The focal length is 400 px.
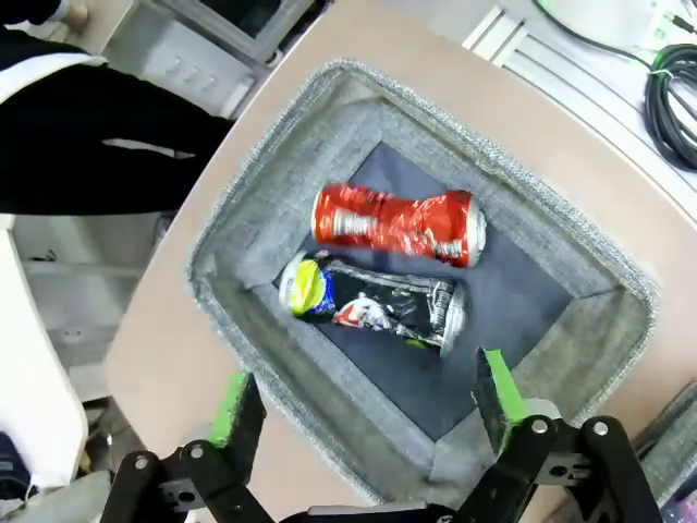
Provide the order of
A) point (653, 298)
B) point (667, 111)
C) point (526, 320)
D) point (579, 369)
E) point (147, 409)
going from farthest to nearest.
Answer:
1. point (147, 409)
2. point (667, 111)
3. point (526, 320)
4. point (579, 369)
5. point (653, 298)

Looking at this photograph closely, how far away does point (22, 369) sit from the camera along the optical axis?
0.642 m

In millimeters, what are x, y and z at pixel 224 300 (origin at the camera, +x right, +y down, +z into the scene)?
(-100, 27, 308)

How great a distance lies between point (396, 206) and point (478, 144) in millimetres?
78

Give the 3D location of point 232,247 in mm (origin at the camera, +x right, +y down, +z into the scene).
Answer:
(-101, -17, 332)

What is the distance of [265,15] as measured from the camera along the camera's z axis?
1.167 m

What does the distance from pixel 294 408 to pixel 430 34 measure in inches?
13.26

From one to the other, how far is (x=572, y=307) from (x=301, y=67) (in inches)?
13.24

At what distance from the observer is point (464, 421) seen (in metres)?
0.285

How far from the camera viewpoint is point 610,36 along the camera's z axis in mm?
322

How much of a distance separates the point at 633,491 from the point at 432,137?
0.921ft

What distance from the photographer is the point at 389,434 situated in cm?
30.6

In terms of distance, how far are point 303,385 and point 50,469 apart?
0.765m

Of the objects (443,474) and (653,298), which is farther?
(443,474)

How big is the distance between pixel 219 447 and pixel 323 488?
297mm

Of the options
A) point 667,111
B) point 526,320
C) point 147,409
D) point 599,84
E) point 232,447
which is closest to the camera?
point 232,447

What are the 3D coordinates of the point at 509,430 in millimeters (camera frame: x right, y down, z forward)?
(44, 45, 97)

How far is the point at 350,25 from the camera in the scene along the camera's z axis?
34.6 centimetres

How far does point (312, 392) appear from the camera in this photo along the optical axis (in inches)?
11.83

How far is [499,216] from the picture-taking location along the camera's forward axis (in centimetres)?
28.3

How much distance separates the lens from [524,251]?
27.6 centimetres

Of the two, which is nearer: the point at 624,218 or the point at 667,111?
the point at 624,218

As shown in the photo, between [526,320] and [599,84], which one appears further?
[599,84]
